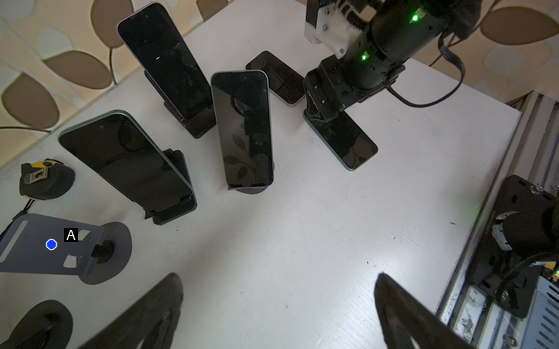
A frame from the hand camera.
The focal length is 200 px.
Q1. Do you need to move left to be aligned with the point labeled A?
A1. yes

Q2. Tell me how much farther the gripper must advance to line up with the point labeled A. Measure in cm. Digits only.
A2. 11.4

